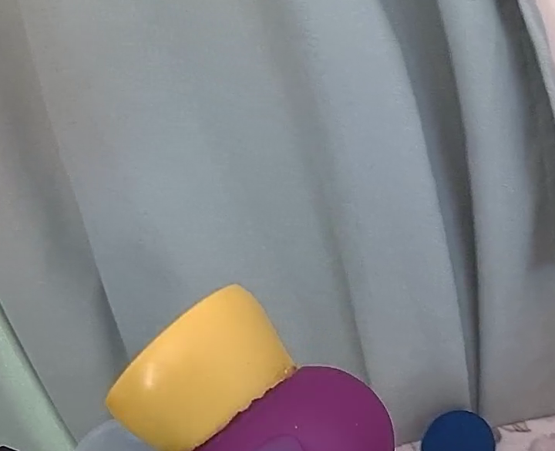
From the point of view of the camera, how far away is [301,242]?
0.45m

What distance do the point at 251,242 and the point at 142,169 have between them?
12.3cm

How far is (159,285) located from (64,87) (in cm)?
22.1

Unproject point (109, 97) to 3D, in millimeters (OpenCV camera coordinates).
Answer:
(-150, -123, 407)

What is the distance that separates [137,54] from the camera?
0.40 metres

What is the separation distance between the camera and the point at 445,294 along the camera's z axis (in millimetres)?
407

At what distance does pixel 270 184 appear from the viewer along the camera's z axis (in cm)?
43.1

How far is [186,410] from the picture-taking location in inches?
3.74

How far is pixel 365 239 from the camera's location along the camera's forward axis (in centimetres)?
39.9

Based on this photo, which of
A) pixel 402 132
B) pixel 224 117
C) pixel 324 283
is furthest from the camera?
pixel 324 283

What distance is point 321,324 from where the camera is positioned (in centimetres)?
47.5

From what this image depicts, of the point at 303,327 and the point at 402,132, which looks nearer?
the point at 402,132

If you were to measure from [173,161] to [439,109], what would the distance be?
232mm

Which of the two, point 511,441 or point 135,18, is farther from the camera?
point 511,441

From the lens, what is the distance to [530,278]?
0.40m

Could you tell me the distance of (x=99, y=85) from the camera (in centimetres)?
40.5

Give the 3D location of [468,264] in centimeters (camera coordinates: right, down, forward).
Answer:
(17.4, 2.9, 41.0)

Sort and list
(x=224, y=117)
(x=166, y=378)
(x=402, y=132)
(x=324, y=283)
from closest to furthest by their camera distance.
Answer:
(x=166, y=378) → (x=402, y=132) → (x=224, y=117) → (x=324, y=283)

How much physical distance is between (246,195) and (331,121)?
0.358 ft

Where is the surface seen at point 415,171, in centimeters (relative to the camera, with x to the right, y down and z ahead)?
(11.0, -4.7, 37.1)

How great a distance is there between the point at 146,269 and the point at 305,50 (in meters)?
0.26

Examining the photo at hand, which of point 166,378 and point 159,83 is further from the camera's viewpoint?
point 159,83

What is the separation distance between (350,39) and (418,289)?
22.2 centimetres
